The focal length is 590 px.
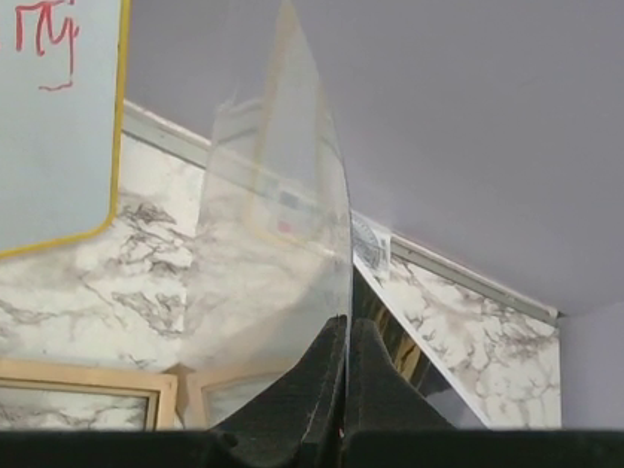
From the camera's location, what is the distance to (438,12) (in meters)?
0.448

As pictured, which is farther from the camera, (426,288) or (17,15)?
(426,288)

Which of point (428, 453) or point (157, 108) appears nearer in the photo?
point (428, 453)

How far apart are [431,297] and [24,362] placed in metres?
0.505

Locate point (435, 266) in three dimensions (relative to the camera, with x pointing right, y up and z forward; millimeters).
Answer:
(179, -46, 828)

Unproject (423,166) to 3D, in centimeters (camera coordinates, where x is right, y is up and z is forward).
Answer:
(12.5, 7.5, 64.4)

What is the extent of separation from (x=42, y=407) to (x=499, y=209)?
52.6 centimetres

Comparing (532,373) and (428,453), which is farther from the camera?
(532,373)

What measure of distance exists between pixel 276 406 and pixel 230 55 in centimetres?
49.5

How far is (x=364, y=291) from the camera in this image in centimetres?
73.2

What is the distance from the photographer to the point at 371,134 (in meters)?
0.609

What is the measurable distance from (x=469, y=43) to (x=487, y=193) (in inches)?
9.46

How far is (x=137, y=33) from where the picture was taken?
0.539 m

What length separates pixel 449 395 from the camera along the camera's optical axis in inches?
29.98

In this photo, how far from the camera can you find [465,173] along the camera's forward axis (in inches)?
25.30

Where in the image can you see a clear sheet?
(276, 191)

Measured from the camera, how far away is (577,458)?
3.1cm

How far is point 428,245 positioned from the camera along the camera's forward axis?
82.2 cm
